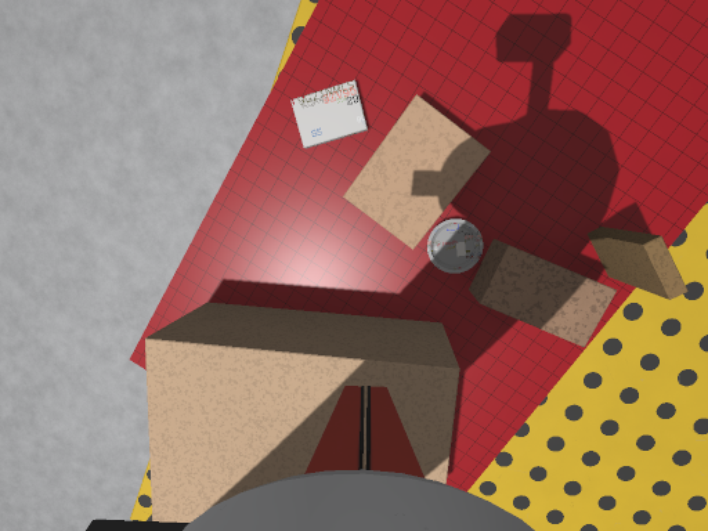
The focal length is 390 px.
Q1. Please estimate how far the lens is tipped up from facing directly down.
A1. 12°.

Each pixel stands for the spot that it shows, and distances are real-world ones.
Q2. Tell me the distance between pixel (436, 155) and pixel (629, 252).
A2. 16.5 centimetres.

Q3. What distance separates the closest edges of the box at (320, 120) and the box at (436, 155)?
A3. 2.0 centimetres.

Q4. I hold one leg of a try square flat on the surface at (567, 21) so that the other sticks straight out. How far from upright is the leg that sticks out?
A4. 0°.

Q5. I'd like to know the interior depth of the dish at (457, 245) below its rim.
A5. 0.6 centimetres.

